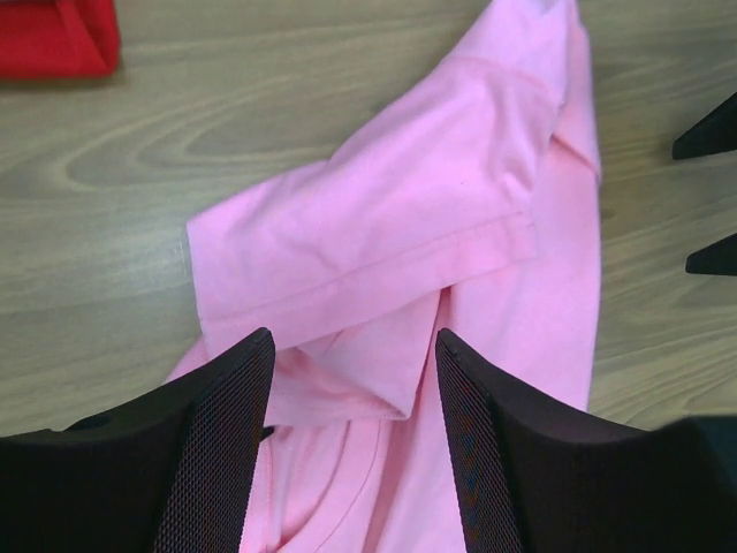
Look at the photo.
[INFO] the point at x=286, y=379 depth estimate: 21.5 centimeters
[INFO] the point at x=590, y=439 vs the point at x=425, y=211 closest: the point at x=590, y=439
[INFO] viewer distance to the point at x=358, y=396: 21.5 centimeters
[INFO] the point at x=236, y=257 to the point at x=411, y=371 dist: 10.0 centimeters
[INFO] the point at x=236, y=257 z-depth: 21.4 centimeters
